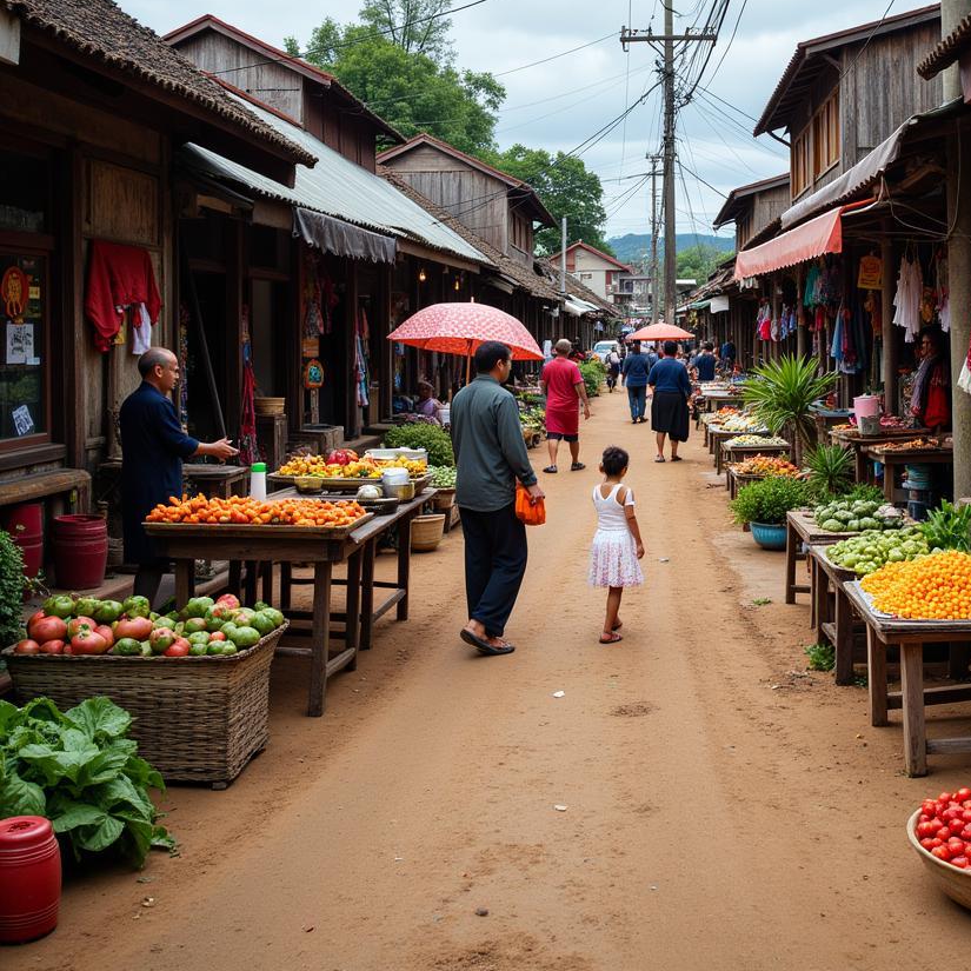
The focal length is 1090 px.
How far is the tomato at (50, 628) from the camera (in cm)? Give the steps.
Edges: (27, 629), (67, 629)
Real span: about 20.4 cm
Span in pixels = 67 - 27 = 40 px
Distance from the camera = focal length * real span / span in pixels = 1090 * 20.4 / 40 = 555.9 cm
